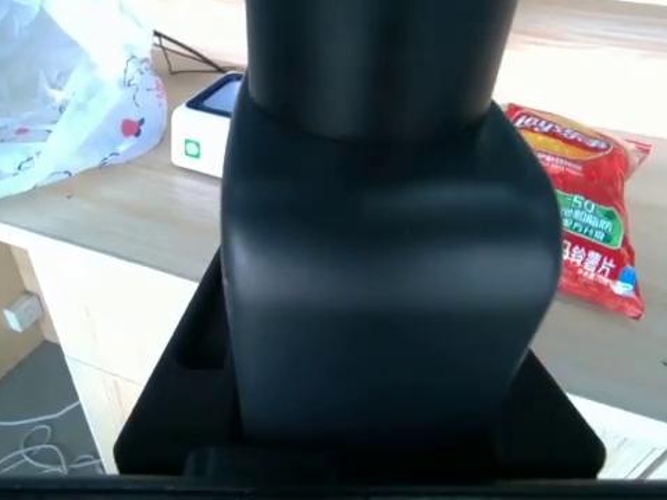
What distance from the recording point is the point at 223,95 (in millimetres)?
434

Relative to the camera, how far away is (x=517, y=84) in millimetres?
601

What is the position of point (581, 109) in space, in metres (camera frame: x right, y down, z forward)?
(0.312, -0.179, 0.592)

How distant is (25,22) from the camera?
0.480 metres

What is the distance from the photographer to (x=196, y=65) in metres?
0.698

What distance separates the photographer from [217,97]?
42.7cm

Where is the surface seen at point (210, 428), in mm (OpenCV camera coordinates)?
(-19, 27, 67)

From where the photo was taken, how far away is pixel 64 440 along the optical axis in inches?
42.31

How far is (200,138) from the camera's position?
407 mm

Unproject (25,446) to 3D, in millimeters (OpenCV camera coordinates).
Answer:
(-757, 485, 1055)

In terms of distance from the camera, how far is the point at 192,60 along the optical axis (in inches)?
27.35

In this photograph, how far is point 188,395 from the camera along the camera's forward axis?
72 mm

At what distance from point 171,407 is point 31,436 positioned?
4.320 feet
